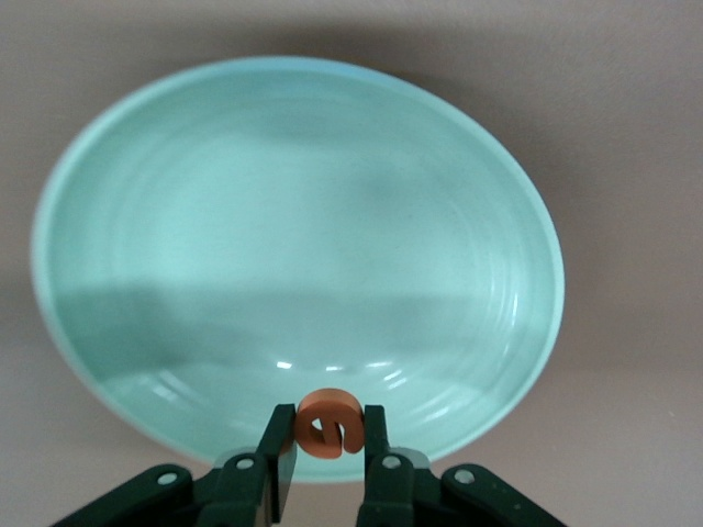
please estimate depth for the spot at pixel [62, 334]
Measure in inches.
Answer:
Around 6.5 in.
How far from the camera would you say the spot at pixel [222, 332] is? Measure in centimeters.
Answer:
Looks like 19.3 cm.
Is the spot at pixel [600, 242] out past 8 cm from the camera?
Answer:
yes
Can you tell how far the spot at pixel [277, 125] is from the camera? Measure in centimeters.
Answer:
The depth is 14.7 cm.
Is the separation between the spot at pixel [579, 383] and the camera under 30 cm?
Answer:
yes
